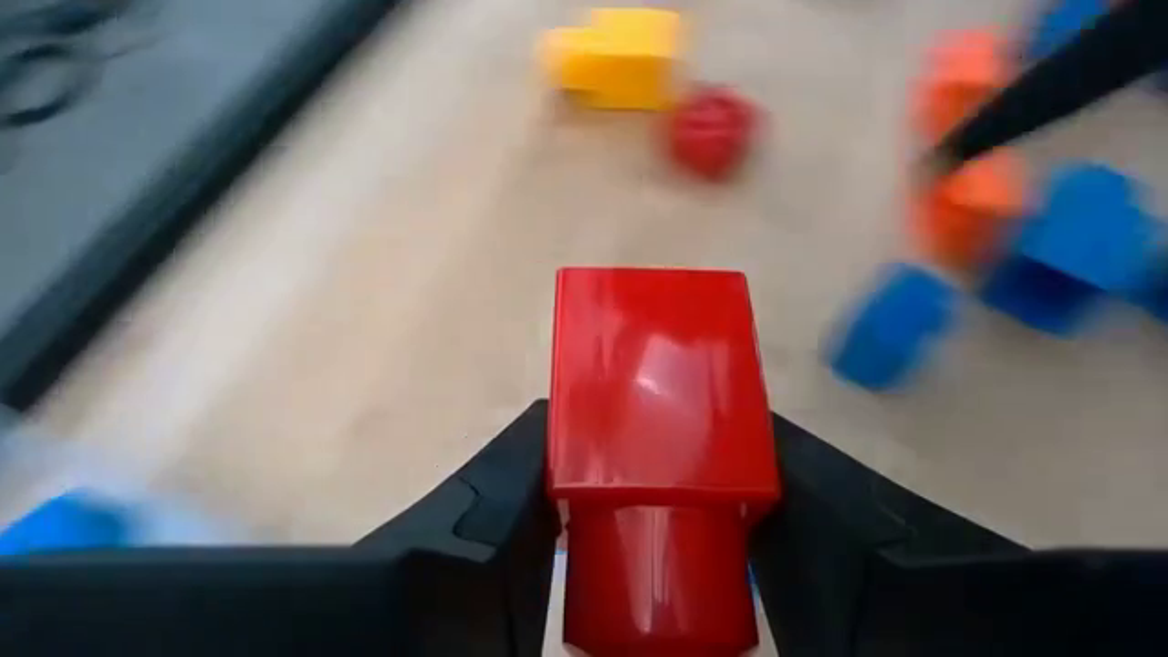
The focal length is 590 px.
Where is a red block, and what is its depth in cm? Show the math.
Pixel: (652, 411)
Edges: (546, 462), (776, 462)
Span in the image = 776 - 546 = 230 px
True span ≈ 3.2 cm
Distance from the camera = focal length * true span / span in the image = 590 * 3.2 / 230 = 8.2 cm
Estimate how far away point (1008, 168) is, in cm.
20.9
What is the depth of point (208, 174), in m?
0.260
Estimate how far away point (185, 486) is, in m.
0.209
